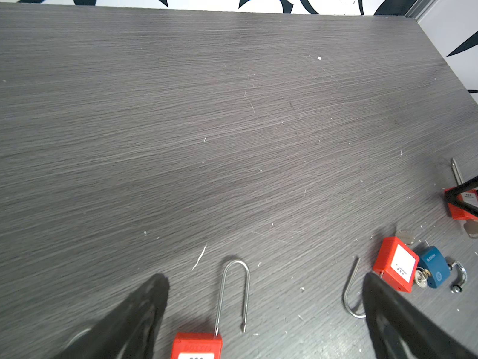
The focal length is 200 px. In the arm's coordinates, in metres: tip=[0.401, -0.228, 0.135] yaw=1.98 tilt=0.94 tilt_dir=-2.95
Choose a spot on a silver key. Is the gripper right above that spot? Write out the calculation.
Silver key: at (472, 229)
Spot straight below the gripper: (227, 280)
Error right in the image ≈ 0.378 m
Error up in the image ≈ 0.058 m
Image right, in the arm's axes = (cos(yaw), sin(yaw)) = (cos(1.98), sin(1.98)) = (-0.398, 0.917)
Image up, in the arm's axes = (-sin(yaw), cos(yaw)) = (-0.917, -0.398)
Move = error right · image right + error up · image up = 0.378 · (-0.398, 0.917) + 0.058 · (-0.917, -0.398) = (-0.204, 0.324) m
New position = tip + move = (0.401, -0.228) + (-0.204, 0.324) = (0.197, 0.096) m
Distance to move = √((-0.204)² + 0.324²) = 0.383 m
Lined up (within 0.02 m)? 0.383 ≥ 0.02, so no
